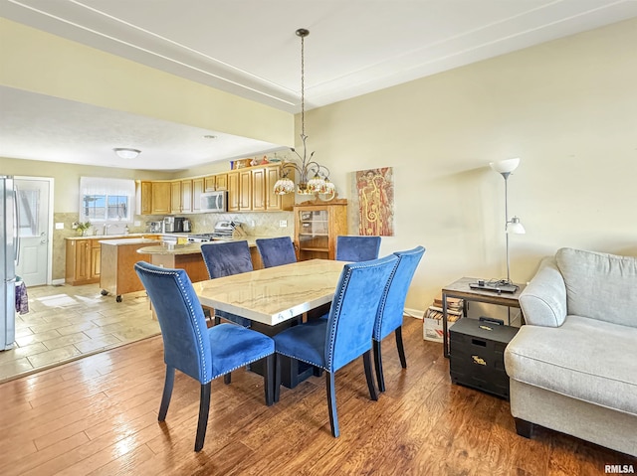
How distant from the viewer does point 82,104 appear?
277cm

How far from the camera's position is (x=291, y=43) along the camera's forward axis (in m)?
2.80

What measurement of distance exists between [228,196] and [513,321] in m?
4.60

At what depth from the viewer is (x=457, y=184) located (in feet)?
10.9

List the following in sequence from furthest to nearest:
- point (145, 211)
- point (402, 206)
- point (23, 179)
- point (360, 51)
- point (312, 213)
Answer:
point (145, 211)
point (23, 179)
point (312, 213)
point (402, 206)
point (360, 51)

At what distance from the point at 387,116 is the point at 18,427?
421 centimetres

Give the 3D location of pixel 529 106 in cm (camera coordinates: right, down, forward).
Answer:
(197, -123, 289)

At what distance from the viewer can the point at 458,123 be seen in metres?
3.30

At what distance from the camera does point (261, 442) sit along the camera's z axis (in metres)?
1.70

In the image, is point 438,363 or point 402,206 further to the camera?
point 402,206

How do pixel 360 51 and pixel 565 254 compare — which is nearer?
pixel 565 254

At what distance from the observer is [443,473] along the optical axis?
1.49m

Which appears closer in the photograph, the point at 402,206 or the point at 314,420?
the point at 314,420

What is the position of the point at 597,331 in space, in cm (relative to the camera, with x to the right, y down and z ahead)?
(172, 58, 190)

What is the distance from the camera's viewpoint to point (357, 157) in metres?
4.11

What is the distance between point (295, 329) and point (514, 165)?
2.26 meters

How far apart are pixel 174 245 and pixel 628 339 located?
4433 mm

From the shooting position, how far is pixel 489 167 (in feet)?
10.2

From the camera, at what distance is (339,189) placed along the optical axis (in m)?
4.30

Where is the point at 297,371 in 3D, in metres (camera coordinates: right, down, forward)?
(-0.16, 0.98, 2.27)

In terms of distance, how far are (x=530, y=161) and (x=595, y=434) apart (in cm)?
226

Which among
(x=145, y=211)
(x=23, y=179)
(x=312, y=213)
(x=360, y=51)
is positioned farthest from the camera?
(x=145, y=211)

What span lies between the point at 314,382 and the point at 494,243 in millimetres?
2223
